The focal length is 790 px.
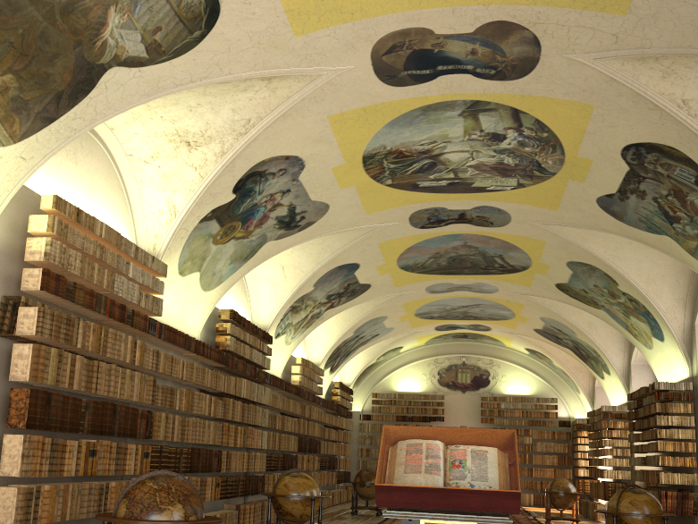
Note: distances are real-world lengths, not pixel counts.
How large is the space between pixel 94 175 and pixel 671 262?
44.3 ft

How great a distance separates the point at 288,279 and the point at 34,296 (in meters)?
10.7

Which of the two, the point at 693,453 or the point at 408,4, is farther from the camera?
the point at 693,453

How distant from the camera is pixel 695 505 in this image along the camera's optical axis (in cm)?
1873

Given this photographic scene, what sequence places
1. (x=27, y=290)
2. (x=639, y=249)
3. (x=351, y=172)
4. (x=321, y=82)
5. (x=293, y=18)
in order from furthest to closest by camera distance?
(x=639, y=249), (x=351, y=172), (x=321, y=82), (x=293, y=18), (x=27, y=290)

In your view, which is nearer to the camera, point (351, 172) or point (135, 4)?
point (135, 4)

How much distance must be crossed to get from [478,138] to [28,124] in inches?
324

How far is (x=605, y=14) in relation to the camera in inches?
406

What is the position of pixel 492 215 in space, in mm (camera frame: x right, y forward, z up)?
(3403, 19074, 1084)

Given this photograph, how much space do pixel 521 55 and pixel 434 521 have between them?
7.25m

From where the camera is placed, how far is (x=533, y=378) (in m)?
37.3

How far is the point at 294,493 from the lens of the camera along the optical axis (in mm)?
13890

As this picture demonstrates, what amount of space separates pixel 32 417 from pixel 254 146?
19.5 feet

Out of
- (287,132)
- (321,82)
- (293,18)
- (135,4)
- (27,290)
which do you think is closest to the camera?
(135,4)

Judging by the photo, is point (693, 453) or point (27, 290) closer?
point (27, 290)

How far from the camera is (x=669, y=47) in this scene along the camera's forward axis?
1052 cm

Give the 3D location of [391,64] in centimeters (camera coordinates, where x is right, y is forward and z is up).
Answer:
(62, 1202, 294)

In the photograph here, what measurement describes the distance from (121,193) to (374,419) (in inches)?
1010

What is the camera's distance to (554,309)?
26.9 m

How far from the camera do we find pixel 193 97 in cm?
1196

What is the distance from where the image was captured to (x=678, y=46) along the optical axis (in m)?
10.4

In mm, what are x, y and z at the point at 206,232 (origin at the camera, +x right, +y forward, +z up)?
(-2688, 14803, 545)

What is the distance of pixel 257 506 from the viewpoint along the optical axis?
58.8 ft
